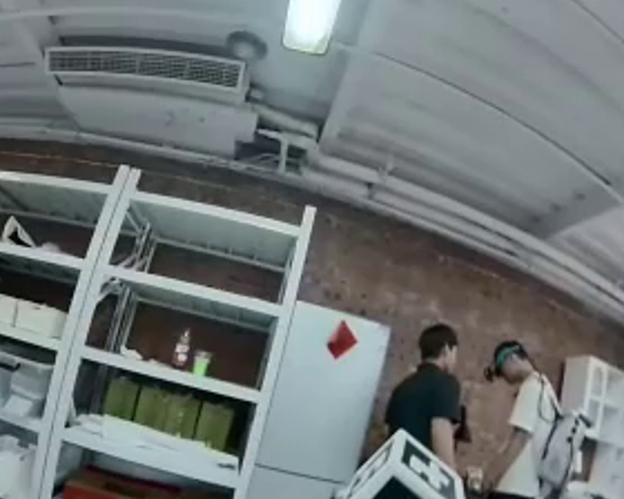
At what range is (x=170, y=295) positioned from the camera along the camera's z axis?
1.656 meters

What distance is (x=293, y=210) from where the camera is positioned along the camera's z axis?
8.316 ft

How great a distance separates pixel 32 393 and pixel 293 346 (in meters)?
1.331

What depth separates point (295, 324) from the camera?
64.02 inches

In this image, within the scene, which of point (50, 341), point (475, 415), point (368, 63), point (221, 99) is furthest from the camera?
point (475, 415)

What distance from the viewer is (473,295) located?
104.66 inches

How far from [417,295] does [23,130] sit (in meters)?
3.416

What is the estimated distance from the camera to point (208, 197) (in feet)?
7.972

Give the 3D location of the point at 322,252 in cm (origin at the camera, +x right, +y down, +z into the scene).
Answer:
(7.3, 2.1, 247.5)

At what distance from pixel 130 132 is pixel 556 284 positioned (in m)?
3.696

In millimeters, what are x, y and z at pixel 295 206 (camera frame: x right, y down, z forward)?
(-118, -321, 2553)

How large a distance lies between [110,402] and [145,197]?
111.3 centimetres

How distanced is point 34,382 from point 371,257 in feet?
7.503

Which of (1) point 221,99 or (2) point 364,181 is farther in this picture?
(2) point 364,181

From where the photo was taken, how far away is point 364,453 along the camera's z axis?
200.7cm

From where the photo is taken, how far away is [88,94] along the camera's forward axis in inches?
76.39

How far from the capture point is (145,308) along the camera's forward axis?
1982 mm

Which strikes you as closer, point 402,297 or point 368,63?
point 368,63

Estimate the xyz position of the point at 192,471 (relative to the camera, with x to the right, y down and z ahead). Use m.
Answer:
(-0.526, 0.991, 1.226)

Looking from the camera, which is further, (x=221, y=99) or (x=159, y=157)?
(x=159, y=157)

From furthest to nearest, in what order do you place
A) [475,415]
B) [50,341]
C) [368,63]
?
[475,415] → [368,63] → [50,341]

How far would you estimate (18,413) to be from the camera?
3.538ft

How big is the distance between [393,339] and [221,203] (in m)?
1.568
